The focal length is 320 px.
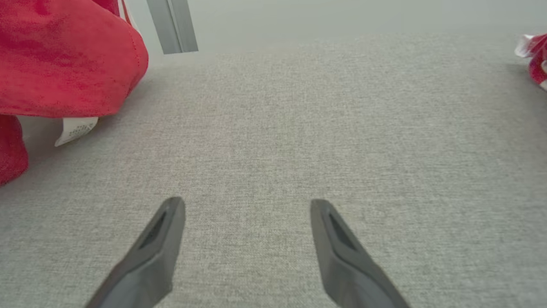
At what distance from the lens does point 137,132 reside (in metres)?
0.23

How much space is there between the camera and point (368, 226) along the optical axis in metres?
0.16

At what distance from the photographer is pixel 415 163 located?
192mm

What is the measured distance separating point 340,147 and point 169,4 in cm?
56.0

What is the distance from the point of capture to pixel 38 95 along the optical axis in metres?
0.18

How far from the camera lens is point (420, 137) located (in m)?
0.21

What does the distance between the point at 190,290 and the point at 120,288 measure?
0.262ft

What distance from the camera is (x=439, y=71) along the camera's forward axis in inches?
10.83

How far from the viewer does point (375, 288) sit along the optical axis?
2.89 inches

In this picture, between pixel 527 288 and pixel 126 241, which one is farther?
pixel 126 241

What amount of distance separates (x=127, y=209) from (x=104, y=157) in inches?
2.32

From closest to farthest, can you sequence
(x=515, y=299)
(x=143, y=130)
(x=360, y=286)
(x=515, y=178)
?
(x=360, y=286), (x=515, y=299), (x=515, y=178), (x=143, y=130)

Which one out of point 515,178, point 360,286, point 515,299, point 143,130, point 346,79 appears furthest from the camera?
point 346,79

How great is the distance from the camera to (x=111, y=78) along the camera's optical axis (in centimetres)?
22.2

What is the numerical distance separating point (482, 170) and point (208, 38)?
588mm

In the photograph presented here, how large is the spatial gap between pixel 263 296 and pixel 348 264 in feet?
0.23

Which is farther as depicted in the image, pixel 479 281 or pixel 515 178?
pixel 515 178

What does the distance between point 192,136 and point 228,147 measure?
30 mm

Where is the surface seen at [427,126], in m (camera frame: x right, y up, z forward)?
(0.098, 0.017, 0.218)

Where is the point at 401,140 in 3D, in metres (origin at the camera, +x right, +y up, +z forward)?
(0.078, 0.008, 0.208)

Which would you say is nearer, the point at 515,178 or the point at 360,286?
the point at 360,286

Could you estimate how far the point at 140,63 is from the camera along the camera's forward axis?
0.811 feet

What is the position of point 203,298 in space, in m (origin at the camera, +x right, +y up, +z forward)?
(-0.031, -0.065, 0.135)
